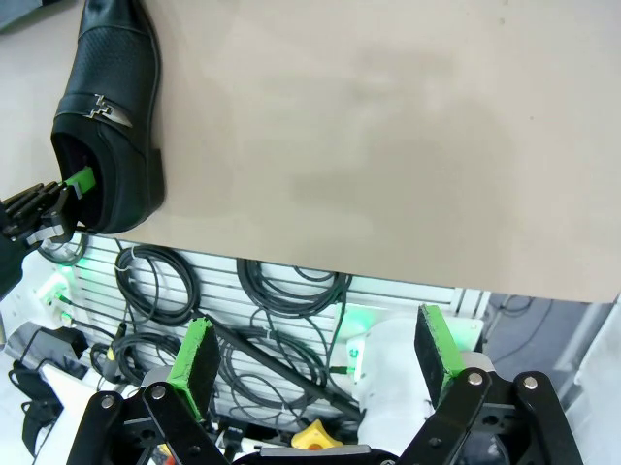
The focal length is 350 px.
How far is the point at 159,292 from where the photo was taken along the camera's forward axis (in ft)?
2.066

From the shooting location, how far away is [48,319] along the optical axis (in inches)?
25.43

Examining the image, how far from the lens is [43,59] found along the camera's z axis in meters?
0.314

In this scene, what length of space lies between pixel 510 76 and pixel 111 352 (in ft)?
2.909

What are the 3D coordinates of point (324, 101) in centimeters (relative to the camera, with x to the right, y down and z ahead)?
(1.2, -12.3, 28.9)

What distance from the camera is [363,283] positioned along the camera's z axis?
1.740 ft

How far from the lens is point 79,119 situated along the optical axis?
24.7 centimetres

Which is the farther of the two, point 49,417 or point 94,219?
point 49,417

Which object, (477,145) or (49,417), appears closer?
(477,145)

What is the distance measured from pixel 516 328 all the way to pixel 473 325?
1.123m

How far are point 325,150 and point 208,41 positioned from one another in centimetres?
15.4

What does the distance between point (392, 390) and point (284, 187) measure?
0.300m

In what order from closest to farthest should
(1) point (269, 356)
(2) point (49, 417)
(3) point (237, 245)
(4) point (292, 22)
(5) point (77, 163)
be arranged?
1. (4) point (292, 22)
2. (5) point (77, 163)
3. (3) point (237, 245)
4. (1) point (269, 356)
5. (2) point (49, 417)

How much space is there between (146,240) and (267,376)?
1.315 ft

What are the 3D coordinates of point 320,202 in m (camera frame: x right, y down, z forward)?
(0.010, -0.038, 0.334)

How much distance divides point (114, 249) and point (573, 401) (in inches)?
85.78

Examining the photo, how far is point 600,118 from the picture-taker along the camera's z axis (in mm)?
233

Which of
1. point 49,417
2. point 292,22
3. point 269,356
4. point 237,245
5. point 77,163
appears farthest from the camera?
point 49,417

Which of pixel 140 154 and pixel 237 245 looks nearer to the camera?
pixel 140 154

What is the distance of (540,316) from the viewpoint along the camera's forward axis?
4.371 feet

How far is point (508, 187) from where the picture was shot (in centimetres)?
28.7

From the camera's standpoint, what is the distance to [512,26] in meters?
0.222

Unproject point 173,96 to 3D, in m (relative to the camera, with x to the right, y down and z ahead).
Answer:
(-0.137, -0.146, 0.312)
